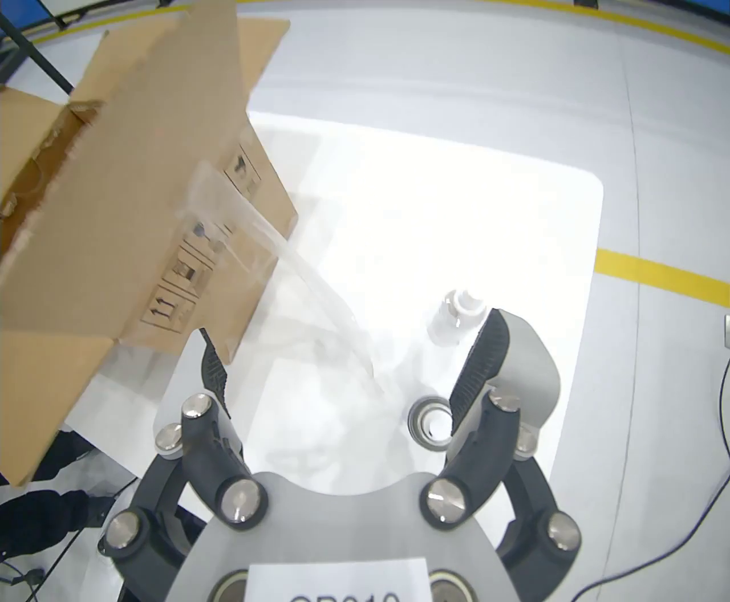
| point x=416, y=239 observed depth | 36.8 cm |
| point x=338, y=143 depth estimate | 43.4 cm |
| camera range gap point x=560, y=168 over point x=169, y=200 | 16.3 cm |
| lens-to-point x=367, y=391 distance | 32.3 cm |
